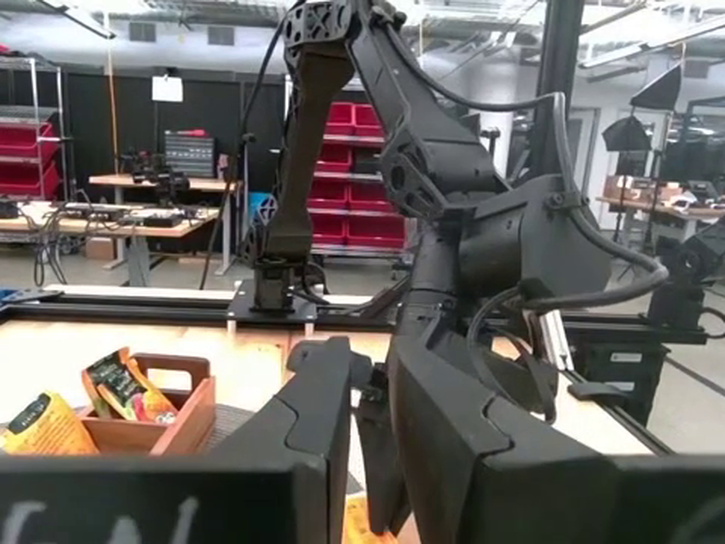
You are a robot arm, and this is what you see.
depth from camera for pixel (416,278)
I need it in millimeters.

~343 mm

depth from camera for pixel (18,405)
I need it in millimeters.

~427 mm

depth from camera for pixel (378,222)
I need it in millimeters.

~4222 mm

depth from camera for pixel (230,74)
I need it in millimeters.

~4338 mm

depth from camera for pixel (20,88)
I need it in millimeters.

~3934 mm

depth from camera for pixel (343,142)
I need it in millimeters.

~4155 mm

